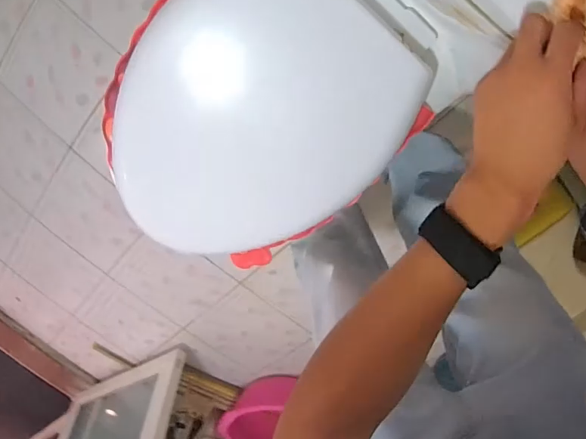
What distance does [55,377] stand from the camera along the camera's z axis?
1.704 m

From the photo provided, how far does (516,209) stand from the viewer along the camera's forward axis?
27.7 cm

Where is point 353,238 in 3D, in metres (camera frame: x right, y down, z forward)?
(0.114, 0.036, 0.875)

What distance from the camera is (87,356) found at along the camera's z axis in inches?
65.84

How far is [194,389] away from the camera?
161.9cm

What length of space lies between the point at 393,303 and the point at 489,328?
0.370 metres

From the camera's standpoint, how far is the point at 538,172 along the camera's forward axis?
0.880ft

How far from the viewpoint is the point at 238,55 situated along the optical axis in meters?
0.524

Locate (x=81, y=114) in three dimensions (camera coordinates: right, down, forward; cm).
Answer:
(-53.5, -25.6, 106.2)

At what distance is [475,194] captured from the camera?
0.286m

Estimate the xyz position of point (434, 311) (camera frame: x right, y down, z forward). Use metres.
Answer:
(0.092, 0.061, 0.292)

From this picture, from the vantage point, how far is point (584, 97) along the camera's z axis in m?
0.271

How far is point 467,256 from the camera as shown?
289 mm
